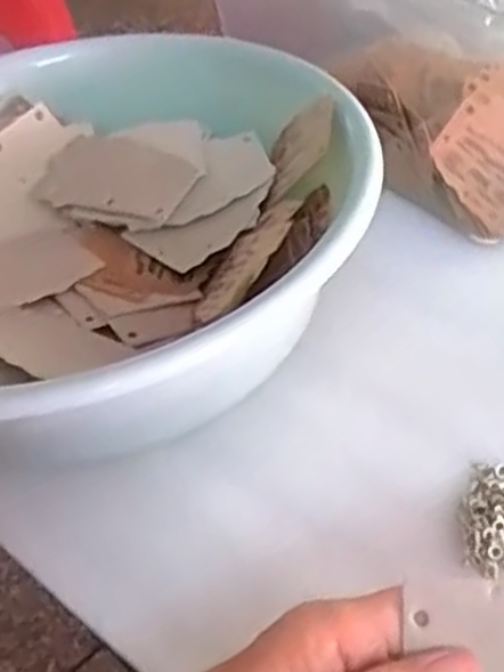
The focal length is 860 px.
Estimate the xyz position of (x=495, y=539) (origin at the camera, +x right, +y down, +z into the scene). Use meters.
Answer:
(0.103, 0.085, 0.359)

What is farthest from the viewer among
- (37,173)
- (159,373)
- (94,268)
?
(37,173)

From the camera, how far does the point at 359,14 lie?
61.0cm

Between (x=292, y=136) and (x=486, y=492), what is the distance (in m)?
0.22

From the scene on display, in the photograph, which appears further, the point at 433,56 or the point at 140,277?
the point at 433,56

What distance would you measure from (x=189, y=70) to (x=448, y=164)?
173 millimetres

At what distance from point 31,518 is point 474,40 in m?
0.40

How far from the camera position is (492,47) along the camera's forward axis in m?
0.55

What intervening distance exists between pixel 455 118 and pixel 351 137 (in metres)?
0.11

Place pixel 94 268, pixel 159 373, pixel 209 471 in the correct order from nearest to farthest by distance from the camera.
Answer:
pixel 159 373, pixel 209 471, pixel 94 268

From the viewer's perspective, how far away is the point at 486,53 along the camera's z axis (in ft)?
1.81

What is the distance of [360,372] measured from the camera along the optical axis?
1.443ft

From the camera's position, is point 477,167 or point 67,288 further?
point 477,167

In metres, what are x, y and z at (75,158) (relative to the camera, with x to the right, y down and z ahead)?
(-0.102, -0.104, 0.509)

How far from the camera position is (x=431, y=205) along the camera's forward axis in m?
0.51

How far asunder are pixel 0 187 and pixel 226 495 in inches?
8.92

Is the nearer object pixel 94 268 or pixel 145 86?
pixel 94 268

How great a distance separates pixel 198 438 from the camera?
41.3 centimetres

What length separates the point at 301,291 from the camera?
35.0 cm

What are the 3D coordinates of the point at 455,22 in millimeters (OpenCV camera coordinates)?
(136, -209, 556)

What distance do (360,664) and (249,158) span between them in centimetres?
30.1

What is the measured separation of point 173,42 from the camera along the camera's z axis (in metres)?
0.53

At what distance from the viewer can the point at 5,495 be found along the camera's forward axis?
1.312 ft
